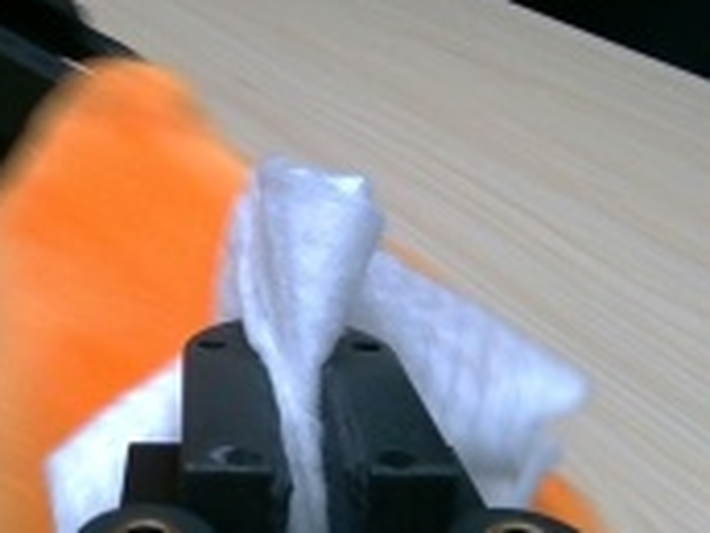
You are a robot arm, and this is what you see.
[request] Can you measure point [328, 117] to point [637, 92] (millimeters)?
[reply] 196 mm.
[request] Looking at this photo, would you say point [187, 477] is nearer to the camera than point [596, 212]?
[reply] Yes.
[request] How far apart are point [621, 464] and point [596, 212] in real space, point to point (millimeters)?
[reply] 164 mm.
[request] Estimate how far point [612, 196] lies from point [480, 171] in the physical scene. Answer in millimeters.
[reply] 60 mm.
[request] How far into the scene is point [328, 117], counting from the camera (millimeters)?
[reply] 472 mm.
